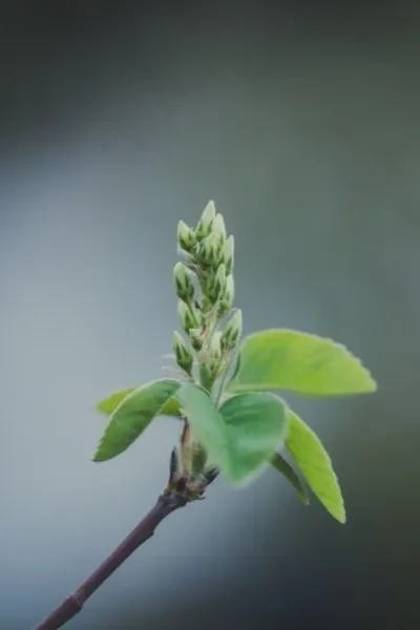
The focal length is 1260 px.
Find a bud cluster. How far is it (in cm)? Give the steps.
Pixel: (205, 296)
Edge pixels: (207, 389), (209, 202)
Span in pixels = sqrt((209 - 207)**2 + (389 - 202)**2) = 187 px
Actual span ~ 3.5 cm
Distance = focal length * actual span / span in pixels = 1260 * 3.5 / 187 = 23.6 cm
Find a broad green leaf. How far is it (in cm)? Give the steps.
Pixel: (299, 365)
Edge pixels: (240, 358), (370, 374)
Span in pixels = sqrt((370 - 240)**2 + (374 - 358)**2) = 131 px
Actual span ~ 2.4 cm
Distance = focal length * actual span / span in pixels = 1260 * 2.4 / 131 = 23.1 cm
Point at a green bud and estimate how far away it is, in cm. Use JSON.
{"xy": [182, 353], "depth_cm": 23.5}
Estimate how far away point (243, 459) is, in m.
0.205
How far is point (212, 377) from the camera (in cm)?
23.6
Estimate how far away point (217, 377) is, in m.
0.237
